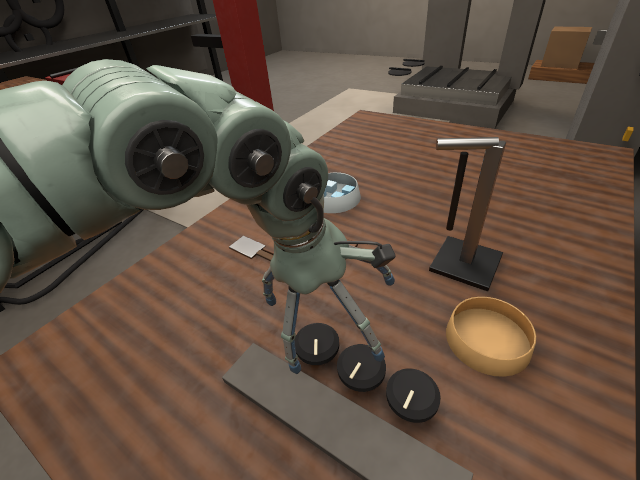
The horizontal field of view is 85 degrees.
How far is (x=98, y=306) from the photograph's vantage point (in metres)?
0.86

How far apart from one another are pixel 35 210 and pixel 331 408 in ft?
1.82

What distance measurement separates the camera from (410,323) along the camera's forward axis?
75.1 centimetres

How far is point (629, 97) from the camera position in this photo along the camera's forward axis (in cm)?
149.0

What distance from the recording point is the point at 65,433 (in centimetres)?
62.5

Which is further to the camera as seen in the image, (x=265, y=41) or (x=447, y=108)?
(x=265, y=41)

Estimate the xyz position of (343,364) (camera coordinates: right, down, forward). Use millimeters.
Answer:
(43, 227, 637)

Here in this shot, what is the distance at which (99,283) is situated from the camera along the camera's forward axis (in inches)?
85.67

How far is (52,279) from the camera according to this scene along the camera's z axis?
7.346 ft

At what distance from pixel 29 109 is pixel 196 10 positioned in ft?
21.80

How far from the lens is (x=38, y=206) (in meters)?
0.17

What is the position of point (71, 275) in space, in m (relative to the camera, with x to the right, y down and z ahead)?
(-1.606, 0.229, 2.255)

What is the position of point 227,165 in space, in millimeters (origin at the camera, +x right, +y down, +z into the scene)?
(-60, -48, 227)

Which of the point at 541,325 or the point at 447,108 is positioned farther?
the point at 447,108

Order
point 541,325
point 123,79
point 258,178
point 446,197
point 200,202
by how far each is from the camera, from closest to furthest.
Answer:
point 123,79 < point 258,178 < point 541,325 < point 446,197 < point 200,202

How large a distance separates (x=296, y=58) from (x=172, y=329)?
269.67 inches

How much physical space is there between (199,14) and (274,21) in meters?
2.32

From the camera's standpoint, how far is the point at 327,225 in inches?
15.51

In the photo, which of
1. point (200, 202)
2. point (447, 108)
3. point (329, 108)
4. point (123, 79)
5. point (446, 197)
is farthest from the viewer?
point (329, 108)

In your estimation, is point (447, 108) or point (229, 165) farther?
point (447, 108)

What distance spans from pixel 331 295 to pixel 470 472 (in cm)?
42.6

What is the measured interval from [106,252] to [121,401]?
2079 millimetres

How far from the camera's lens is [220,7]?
249.7cm
